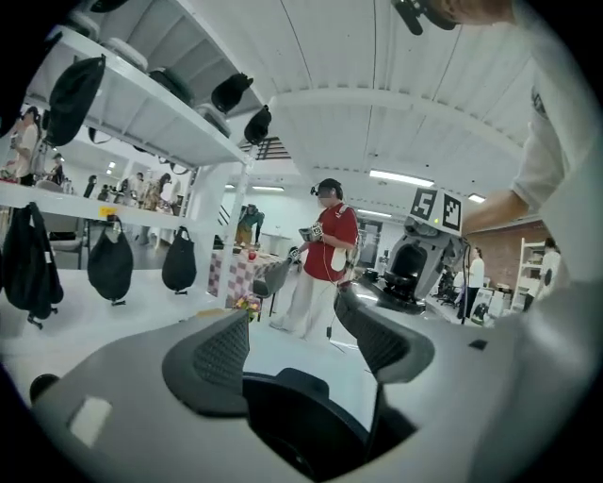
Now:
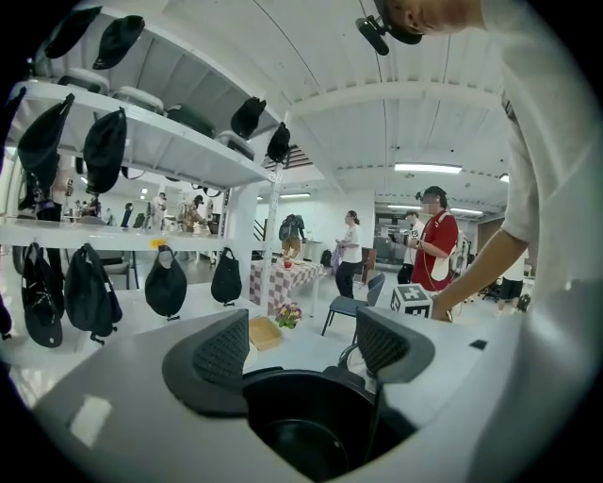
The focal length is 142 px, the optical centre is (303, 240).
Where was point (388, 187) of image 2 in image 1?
[360, 192]
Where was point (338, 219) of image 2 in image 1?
[308, 217]
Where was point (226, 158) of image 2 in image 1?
[200, 129]
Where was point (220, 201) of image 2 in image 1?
[186, 180]
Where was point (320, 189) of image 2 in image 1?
[294, 185]
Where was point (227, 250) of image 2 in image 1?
[183, 230]
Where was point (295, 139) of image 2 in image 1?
[277, 130]
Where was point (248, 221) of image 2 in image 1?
[213, 204]
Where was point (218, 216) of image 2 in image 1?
[182, 198]
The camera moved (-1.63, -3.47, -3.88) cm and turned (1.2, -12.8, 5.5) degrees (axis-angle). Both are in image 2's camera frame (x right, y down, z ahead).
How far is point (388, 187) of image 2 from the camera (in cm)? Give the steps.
Match in image 1: (360, 192)
Lens distortion: too large to triangulate
Depth by eye ≈ 371.2 cm
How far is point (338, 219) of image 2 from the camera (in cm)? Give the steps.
Match in image 1: (308, 217)
Lens distortion: small
With the camera's turn undone = (308, 217) rotated by (-1.2, 12.8, -5.5) degrees = (338, 217)
Parallax in y = 217 - 219 = -2 px, too small to triangulate
Depth by eye ≈ 434.9 cm
